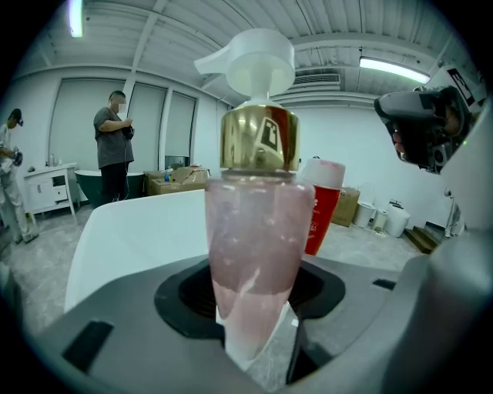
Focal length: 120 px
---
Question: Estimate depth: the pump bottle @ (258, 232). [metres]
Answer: About 0.06 metres

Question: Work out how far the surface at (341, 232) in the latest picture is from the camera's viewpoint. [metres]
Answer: About 1.54 metres

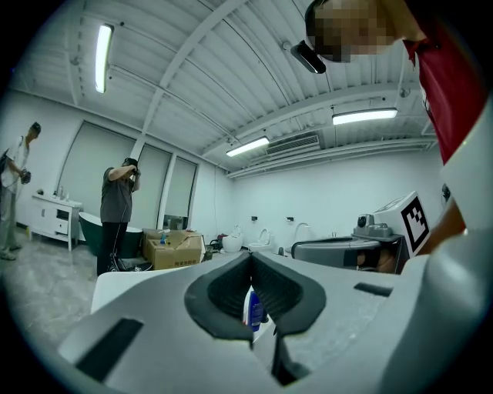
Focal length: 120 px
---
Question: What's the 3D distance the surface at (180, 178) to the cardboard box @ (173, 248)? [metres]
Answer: About 2.31 metres

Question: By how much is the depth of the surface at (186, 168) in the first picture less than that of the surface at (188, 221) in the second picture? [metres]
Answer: 1.40 metres

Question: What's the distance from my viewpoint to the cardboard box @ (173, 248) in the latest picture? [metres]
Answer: About 1.49 metres

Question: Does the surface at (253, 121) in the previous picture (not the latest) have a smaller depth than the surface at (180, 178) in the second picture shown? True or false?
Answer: True

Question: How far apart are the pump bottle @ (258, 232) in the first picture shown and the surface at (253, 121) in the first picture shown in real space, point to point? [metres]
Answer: About 0.06 metres

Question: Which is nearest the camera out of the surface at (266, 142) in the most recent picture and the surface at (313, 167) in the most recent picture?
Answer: The surface at (266, 142) in the most recent picture

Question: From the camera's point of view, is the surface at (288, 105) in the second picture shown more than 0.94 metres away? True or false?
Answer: True

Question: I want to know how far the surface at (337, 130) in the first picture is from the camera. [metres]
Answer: About 2.16 metres

